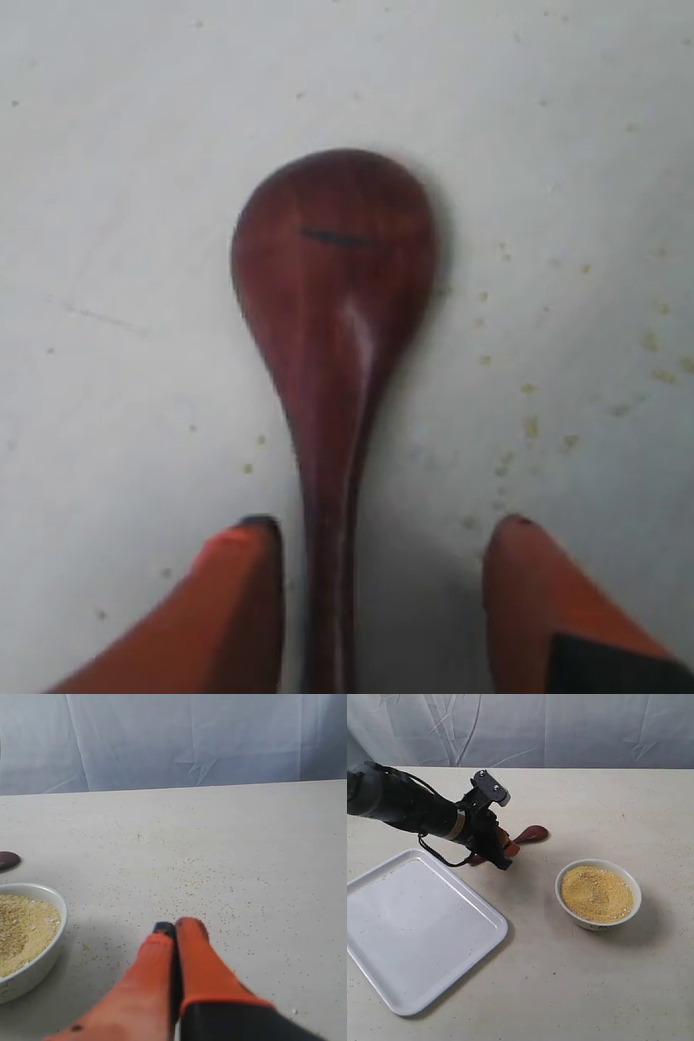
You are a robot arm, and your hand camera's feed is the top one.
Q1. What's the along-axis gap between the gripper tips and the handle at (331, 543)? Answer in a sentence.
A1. The approach depth from the fingertips to the handle at (331, 543) is about 0.008 meters.

